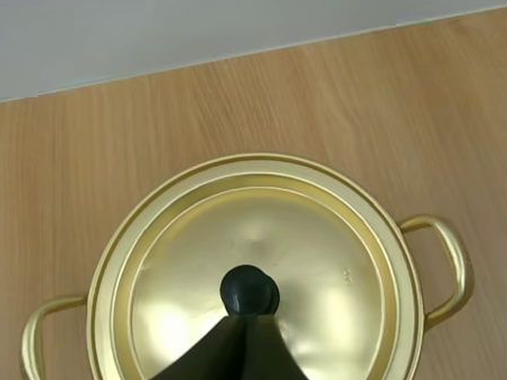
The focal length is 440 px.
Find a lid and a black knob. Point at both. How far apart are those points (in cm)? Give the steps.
Lid: pixel (282, 216), depth: about 24.1 cm
Black knob: pixel (247, 290), depth: about 19.7 cm
Gap across the image: about 3.7 cm
Depth gap = 24.1 - 19.7 = 4.4 cm
Total distance = sqrt(gap across the image^2 + depth gap^2) = sqrt(3.7^2 + 4.4^2) = 5.7 cm
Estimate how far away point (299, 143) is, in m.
0.328
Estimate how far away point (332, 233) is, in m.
0.236
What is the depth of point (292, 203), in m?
0.244
